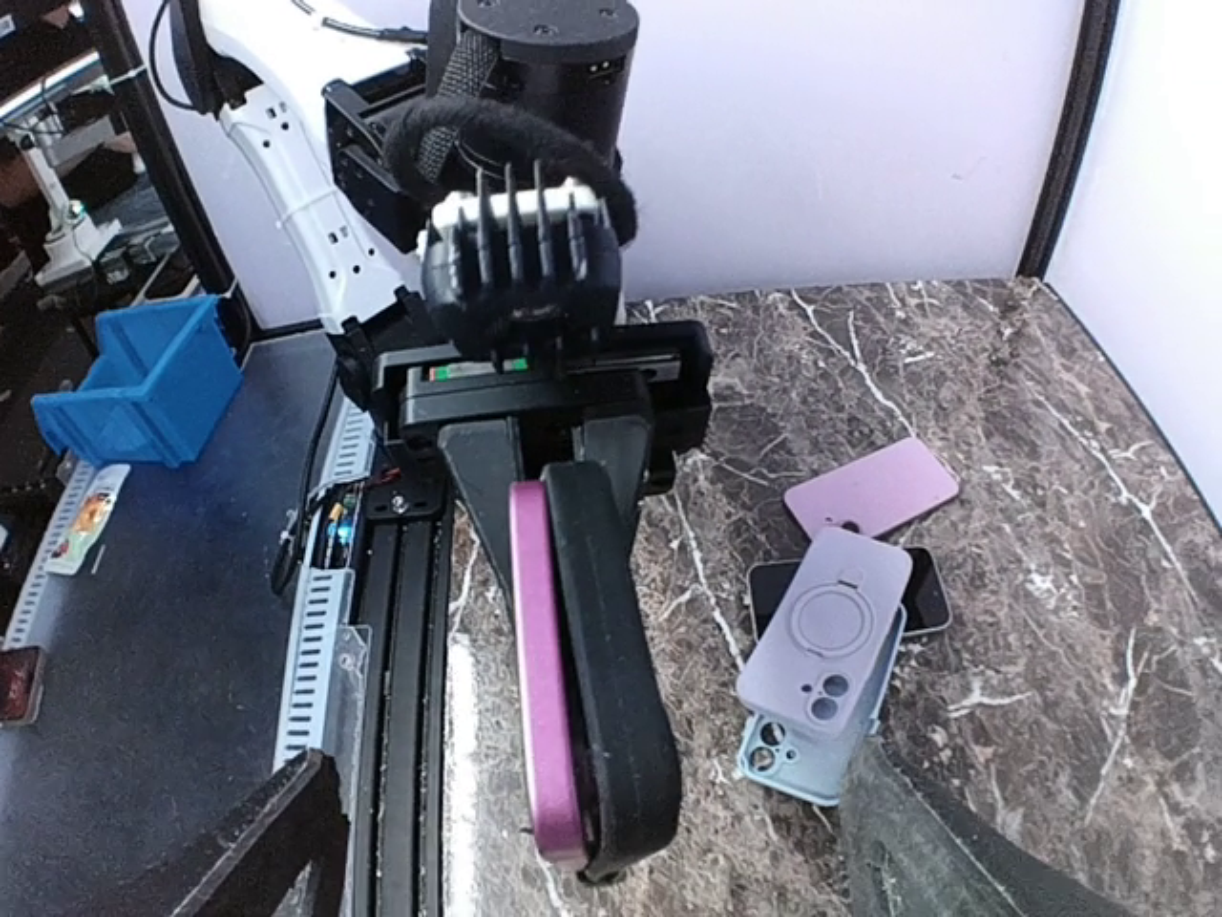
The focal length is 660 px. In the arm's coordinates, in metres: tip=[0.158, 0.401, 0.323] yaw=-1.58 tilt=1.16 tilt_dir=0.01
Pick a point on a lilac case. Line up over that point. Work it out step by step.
Lilac case: at (537, 616)
Spot straight below the gripper: (595, 793)
Error right in the picture ≈ -0.009 m
Error up in the picture ≈ 0.029 m
Picture right, in the arm's axes = (cos(yaw), sin(yaw)) = (cos(-1.58), sin(-1.58)) = (-0.009, -1.000)
Picture up, in the arm's axes = (-sin(yaw), cos(yaw)) = (1.000, -0.009)
Move = error right · picture right + error up · picture up = -0.009 · (-0.009, -1.000) + 0.029 · (1.000, -0.009) = (0.029, 0.009) m
New position = tip + move = (0.158, 0.401) + (0.029, 0.009) = (0.187, 0.410) m
Length of the move = √(0.029² + 0.009²) = 0.030 m
Lined up before moving (within 0.02 m)? 0.030 ≥ 0.02, so no
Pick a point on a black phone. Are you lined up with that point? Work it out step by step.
Black phone: at (927, 606)
Spot straight below the gripper: (595, 793)
Error right in the picture ≈ 0.219 m
Error up in the picture ≈ 0.175 m
Picture right, in the arm's axes = (cos(yaw), sin(yaw)) = (cos(-1.58), sin(-1.58)) = (-0.009, -1.000)
Picture up, in the arm's axes = (-sin(yaw), cos(yaw)) = (1.000, -0.009)
Move = error right · picture right + error up · picture up = 0.219 · (-0.009, -1.000) + 0.175 · (1.000, -0.009) = (0.173, -0.221) m
New position = tip + move = (0.158, 0.401) + (0.173, -0.221) = (0.331, 0.180) m
Length of the move = √(0.173² + (-0.221)²) = 0.281 m
Lined up (within 0.02 m)? 0.281 ≥ 0.02, so no
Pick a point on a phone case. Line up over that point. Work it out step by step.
Phone case: at (783, 759)
Spot straight below the gripper: (595, 793)
Error right in the picture ≈ 0.098 m
Error up in the picture ≈ 0.080 m
Picture right, in the arm's axes = (cos(yaw), sin(yaw)) = (cos(-1.58), sin(-1.58)) = (-0.009, -1.000)
Picture up, in the arm's axes = (-sin(yaw), cos(yaw)) = (1.000, -0.009)
Move = error right · picture right + error up · picture up = 0.098 · (-0.009, -1.000) + 0.080 · (1.000, -0.009) = (0.079, -0.099) m
New position = tip + move = (0.158, 0.401) + (0.079, -0.099) = (0.237, 0.302) m
Length of the move = √(0.079² + (-0.099)²) = 0.127 m
Lined up before moving (within 0.02 m)? 0.127 ≥ 0.02, so no
